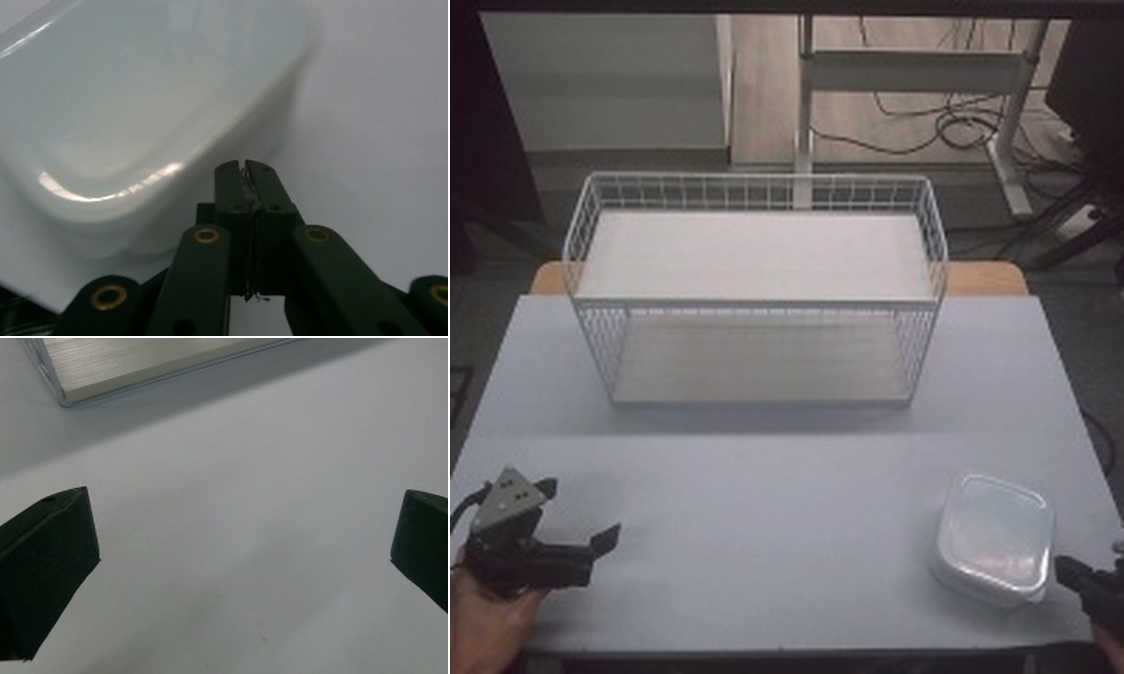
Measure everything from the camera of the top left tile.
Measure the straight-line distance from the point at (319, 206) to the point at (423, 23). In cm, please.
about 15.0 centimeters

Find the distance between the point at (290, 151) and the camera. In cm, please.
about 16.7 centimeters

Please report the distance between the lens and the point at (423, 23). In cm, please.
about 20.2 centimeters

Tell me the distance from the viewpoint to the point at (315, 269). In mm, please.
about 62 millimeters

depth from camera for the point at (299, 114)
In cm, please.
about 17.8 centimeters

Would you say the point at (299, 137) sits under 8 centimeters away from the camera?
no

